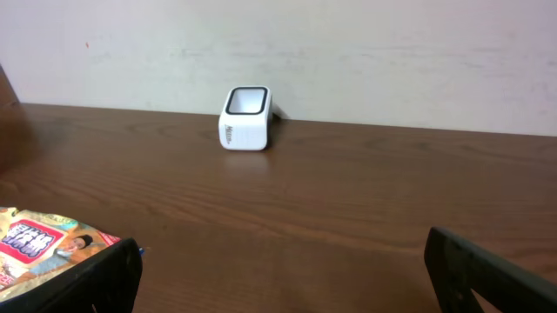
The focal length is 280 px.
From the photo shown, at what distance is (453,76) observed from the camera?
502mm

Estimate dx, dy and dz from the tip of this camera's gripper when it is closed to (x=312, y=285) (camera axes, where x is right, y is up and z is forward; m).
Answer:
(0.035, -0.092, 0.179)

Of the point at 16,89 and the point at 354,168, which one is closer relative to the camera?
the point at 354,168

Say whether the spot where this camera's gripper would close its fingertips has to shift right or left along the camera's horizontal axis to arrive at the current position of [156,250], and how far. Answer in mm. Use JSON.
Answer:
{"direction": "left", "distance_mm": 137}

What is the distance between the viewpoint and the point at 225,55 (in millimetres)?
600

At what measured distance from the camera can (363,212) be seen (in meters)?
0.360

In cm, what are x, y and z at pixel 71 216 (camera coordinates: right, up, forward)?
(-27.9, -8.3, 38.2)

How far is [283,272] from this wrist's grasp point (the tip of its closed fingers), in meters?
0.212

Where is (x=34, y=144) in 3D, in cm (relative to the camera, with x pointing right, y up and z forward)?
(-50.9, 2.2, 58.8)

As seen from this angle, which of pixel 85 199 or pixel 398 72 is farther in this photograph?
pixel 398 72

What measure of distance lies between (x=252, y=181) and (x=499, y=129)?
47.1 centimetres

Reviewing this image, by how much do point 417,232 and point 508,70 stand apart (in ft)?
1.190

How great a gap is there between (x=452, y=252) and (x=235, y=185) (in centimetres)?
36.3

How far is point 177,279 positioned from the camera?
0.288 metres

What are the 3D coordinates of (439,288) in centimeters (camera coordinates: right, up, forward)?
(5.2, -4.2, 8.8)

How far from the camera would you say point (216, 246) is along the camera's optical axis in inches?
12.73

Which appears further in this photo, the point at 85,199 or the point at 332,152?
the point at 332,152

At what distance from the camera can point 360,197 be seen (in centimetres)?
38.4

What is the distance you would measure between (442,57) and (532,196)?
0.263m

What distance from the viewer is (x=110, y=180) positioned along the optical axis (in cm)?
45.3

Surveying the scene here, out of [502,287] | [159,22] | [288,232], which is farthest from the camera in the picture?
[159,22]

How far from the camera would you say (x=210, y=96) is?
2.167 feet

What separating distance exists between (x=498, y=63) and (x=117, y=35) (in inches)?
30.55

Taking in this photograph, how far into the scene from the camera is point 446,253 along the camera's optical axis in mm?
84

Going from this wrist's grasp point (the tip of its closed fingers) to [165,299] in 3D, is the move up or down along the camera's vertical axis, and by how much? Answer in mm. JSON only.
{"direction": "down", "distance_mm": 103}

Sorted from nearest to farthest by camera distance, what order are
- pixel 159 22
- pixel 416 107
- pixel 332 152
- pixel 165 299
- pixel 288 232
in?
pixel 165 299, pixel 288 232, pixel 332 152, pixel 416 107, pixel 159 22

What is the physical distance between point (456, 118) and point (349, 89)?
0.209 metres
